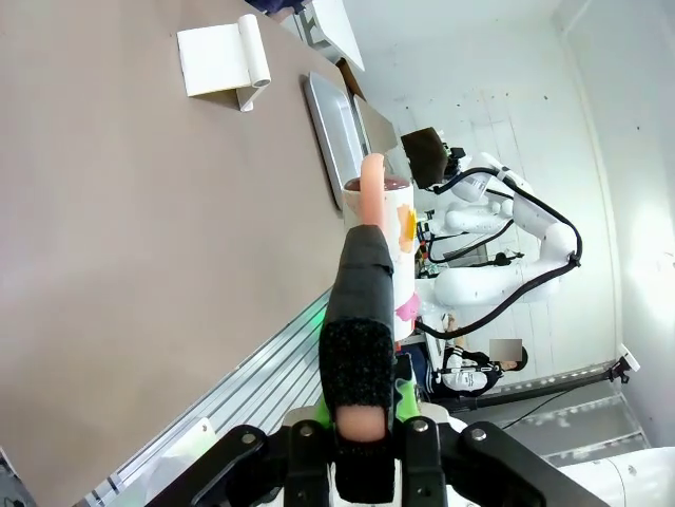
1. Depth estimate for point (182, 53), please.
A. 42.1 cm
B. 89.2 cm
A. 42.1 cm
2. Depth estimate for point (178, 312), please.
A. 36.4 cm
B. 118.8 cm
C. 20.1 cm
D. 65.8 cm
A. 36.4 cm
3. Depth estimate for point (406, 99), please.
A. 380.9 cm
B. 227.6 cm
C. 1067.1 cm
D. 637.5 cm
A. 380.9 cm
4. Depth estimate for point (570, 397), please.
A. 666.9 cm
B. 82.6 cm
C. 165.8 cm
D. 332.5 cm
D. 332.5 cm
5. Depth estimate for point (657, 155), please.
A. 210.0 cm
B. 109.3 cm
A. 210.0 cm
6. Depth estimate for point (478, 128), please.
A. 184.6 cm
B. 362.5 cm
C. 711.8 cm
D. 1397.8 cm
B. 362.5 cm
